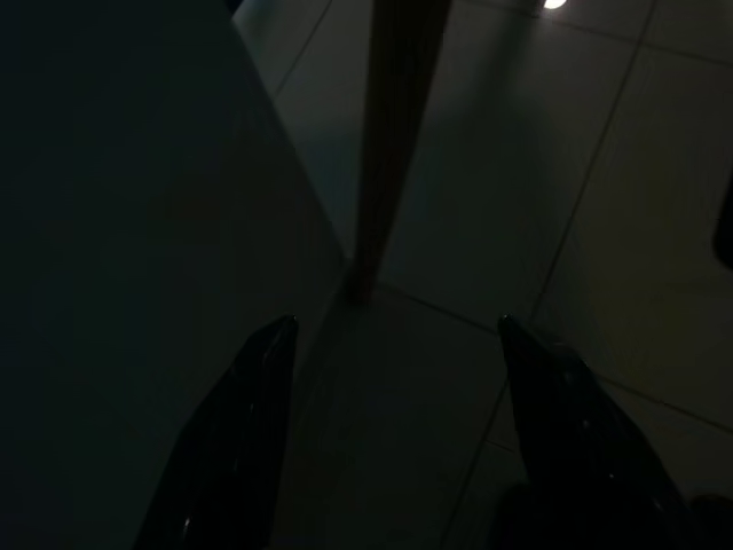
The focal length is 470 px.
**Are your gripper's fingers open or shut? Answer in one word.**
open

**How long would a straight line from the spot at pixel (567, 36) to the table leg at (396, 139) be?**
682 mm.

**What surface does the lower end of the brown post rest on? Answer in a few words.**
on the tiled floor

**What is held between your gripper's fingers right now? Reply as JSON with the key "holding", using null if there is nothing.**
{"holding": null}

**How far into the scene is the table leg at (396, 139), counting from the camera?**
379 mm.

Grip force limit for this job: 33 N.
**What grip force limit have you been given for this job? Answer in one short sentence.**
The grip force limit is 33 N.

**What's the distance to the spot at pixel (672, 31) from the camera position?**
840 mm.

